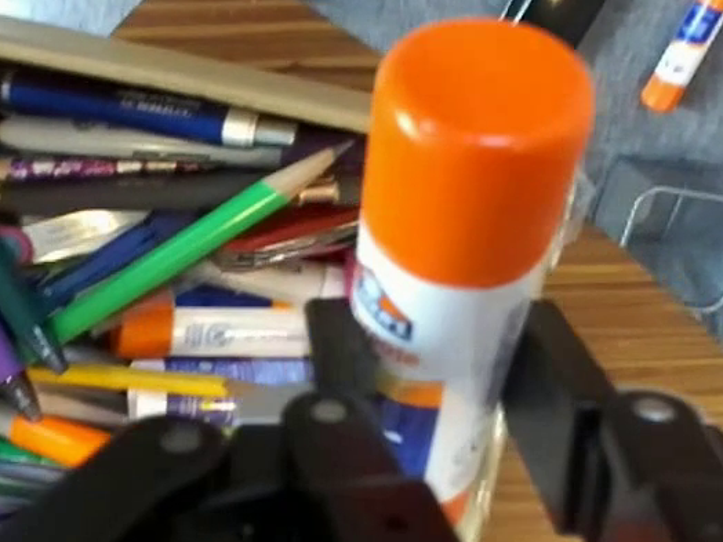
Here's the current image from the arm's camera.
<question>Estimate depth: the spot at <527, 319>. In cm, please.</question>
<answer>Looks like 16.4 cm.</answer>
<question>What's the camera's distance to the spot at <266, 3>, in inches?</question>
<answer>Its depth is about 14.0 in.</answer>
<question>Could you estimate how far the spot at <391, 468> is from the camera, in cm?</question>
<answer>It's roughly 11.8 cm from the lens.</answer>
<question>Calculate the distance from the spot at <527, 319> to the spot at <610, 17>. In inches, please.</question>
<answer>About 28.8 in apart.</answer>
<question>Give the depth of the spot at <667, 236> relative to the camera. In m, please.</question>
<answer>The depth is 0.904 m.</answer>
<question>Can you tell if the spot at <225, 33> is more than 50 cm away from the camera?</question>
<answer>Nope.</answer>
